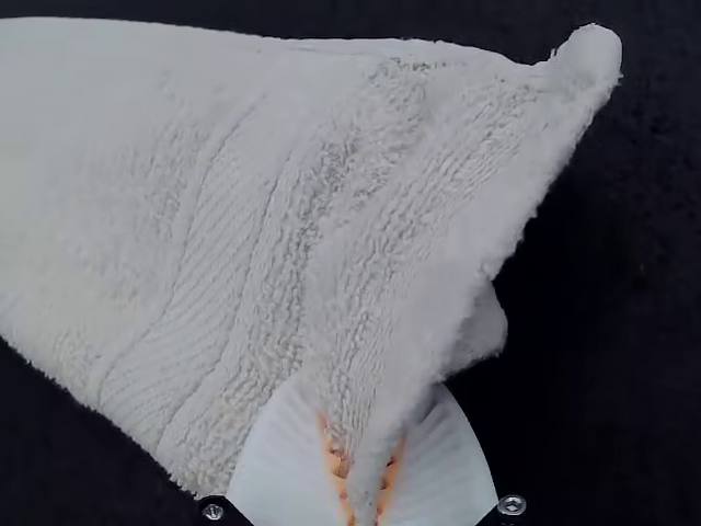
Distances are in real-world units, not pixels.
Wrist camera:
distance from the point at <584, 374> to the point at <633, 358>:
1.1 centimeters
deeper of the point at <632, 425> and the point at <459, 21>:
The point at <459, 21>
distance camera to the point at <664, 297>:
10.8 centimeters
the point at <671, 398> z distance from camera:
10.1 centimeters
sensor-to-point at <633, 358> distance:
10.7 centimeters
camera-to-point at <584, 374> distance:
11.0 centimeters
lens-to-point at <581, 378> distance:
11.0 centimeters
